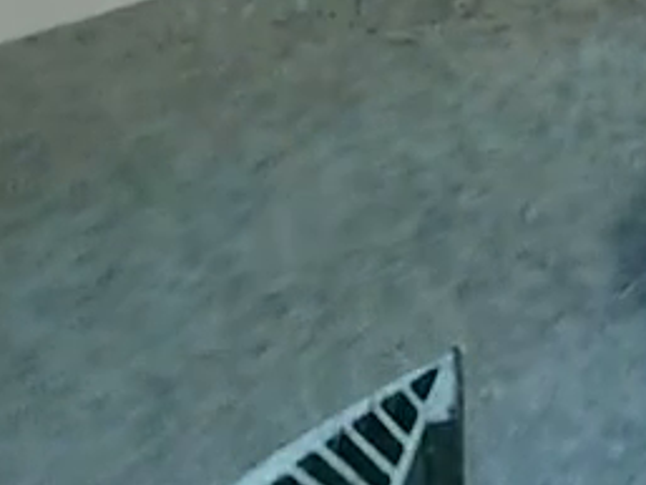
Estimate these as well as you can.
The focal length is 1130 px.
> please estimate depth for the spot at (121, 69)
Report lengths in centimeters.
About 50.8 centimeters from the camera.
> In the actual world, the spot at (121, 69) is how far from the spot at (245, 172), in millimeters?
Roughly 97 millimeters in a straight line.
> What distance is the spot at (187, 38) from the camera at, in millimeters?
Maybe 508 millimeters.
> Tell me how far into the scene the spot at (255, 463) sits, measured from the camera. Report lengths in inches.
Approximately 14.3 inches.
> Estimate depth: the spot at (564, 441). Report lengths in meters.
Somewhere near 0.331 meters.
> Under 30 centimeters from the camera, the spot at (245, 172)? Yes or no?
No.
